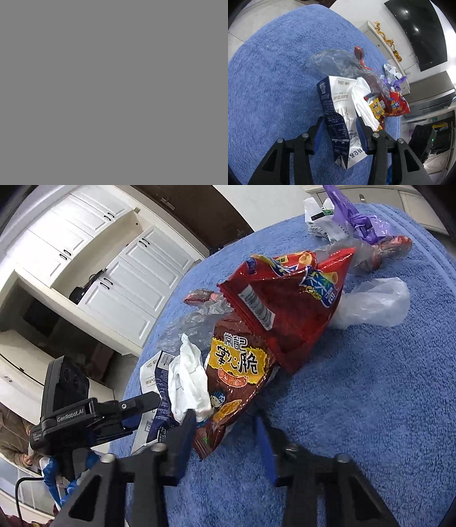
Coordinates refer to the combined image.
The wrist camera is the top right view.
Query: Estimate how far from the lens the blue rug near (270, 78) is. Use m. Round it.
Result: The distance between the lens and the blue rug near (270, 78) is 0.09 m.
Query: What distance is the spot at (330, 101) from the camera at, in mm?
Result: The spot at (330, 101) appears at a camera distance of 108 mm.
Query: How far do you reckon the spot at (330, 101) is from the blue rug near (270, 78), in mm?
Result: The spot at (330, 101) and the blue rug near (270, 78) sit about 89 mm from each other.
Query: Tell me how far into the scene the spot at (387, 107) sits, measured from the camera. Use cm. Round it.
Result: Measured from the camera, the spot at (387, 107) is 20 cm away.
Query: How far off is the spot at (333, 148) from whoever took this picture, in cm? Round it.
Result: From the viewpoint of this photo, the spot at (333, 148) is 12 cm away.
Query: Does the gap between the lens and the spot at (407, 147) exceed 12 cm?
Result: No.
